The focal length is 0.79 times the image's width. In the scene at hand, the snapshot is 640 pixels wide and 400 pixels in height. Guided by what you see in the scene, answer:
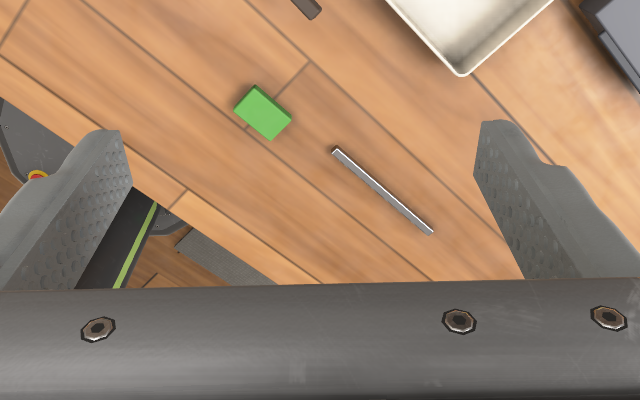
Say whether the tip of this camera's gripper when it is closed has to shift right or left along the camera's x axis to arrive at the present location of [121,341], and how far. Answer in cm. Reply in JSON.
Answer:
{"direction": "left", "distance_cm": 2.1}

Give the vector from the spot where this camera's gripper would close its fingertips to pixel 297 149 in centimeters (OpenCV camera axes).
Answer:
(-1.8, -3.9, 38.2)

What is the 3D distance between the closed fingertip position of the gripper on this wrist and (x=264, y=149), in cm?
38.7

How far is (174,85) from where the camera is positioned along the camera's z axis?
1.657ft

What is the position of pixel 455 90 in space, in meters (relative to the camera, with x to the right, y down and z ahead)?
(0.135, -0.109, 0.509)

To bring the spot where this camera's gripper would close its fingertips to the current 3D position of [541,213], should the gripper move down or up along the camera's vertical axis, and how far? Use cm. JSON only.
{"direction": "down", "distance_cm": 1.8}

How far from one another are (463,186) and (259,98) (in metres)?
0.246

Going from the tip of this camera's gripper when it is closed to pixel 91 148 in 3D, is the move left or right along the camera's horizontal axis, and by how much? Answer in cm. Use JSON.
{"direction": "left", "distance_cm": 5.9}

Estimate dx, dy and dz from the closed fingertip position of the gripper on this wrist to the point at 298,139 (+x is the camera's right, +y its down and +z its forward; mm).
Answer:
(-17, -49, 375)

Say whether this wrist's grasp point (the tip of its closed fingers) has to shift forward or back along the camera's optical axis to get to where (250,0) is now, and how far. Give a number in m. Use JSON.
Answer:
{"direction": "forward", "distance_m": 0.298}

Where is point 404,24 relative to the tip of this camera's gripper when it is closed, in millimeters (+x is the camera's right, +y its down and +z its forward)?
(84, -147, 311)

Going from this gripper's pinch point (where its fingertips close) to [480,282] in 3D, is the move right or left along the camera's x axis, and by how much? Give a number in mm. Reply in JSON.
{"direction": "right", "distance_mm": 30}

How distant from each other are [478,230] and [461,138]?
5.00 inches

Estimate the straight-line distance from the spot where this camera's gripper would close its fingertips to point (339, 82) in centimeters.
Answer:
35.7

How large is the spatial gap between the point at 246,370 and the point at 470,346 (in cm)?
2.9

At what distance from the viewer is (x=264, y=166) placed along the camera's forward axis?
21.89 inches

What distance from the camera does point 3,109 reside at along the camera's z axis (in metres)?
1.052

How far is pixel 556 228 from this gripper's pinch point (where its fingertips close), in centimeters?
8.0

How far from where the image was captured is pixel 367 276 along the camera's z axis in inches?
25.37

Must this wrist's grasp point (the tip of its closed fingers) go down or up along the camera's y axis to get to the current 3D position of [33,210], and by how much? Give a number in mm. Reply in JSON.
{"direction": "down", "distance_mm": 18}
